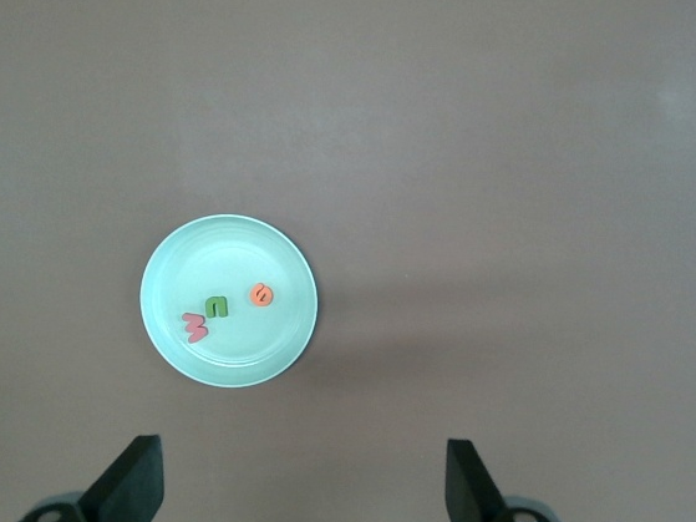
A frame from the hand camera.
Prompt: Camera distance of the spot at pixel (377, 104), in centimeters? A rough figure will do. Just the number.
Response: 54

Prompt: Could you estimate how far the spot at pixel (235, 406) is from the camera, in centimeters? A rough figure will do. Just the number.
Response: 58

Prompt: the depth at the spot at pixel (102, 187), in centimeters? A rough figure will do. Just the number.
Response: 55

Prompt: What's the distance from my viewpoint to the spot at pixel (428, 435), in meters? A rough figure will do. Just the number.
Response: 0.58

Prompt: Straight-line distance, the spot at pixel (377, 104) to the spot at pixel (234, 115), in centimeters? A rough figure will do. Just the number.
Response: 16

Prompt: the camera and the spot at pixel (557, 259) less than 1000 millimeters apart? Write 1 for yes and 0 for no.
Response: 1

